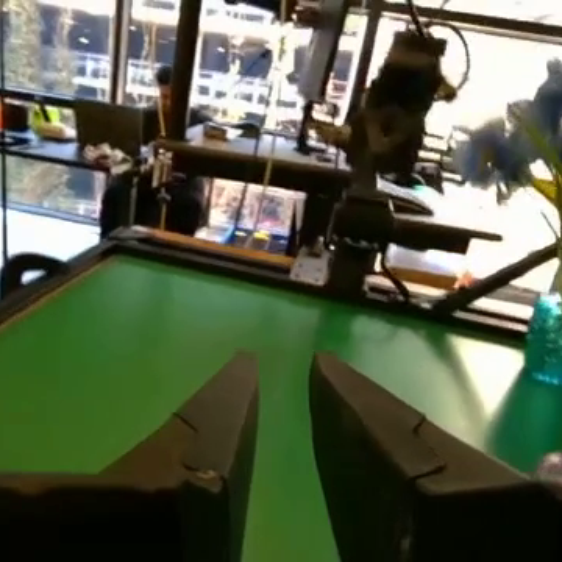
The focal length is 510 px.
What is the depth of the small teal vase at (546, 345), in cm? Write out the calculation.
Actual size ≈ 10.1 cm
Edges: (535, 307), (557, 384)
Size in the image = √((557 − 535)² + (384 − 307)²) = 80 px
Distance from the camera = focal length × actual size / size in the image = 510 × 10.1 / 80 = 64.4 cm
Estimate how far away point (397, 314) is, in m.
0.773
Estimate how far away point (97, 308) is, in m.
0.633
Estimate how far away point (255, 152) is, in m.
1.151
